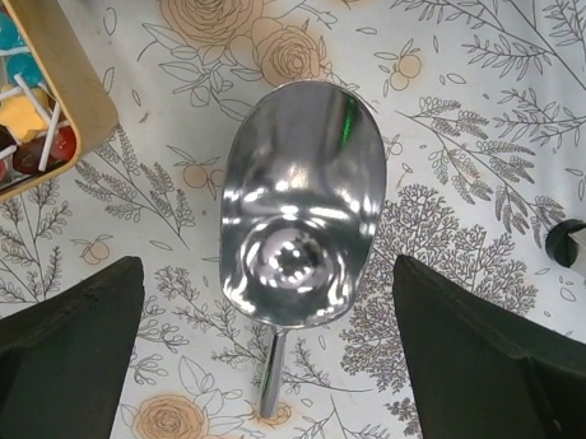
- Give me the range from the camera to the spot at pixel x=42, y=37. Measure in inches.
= 6.6
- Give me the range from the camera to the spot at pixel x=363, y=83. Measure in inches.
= 8.6
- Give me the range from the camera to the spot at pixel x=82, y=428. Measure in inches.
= 4.0
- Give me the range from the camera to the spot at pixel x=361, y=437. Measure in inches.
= 11.3
